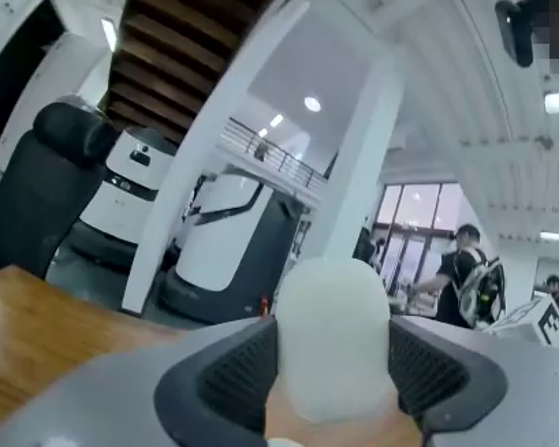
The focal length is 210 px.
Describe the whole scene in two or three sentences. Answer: A gripper with dark fingers is holding a pale, rounded object close to the camera, above what looks like a wooden surface. Behind it is a bright, high-ceilinged indoor space with white pillars, large white-and-dark machines and a black chair. On the right, a person wearing a backpack stands near tall windows.
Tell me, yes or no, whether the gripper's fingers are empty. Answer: No, they're holding something pale.
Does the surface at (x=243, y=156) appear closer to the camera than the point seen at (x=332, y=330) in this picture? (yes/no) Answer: No.
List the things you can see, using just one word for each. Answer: Gripper, chair, machines, pillars, stairs, railing, windows, lights, person, backpack
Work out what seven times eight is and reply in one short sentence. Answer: Seven times eight is fifty-six.
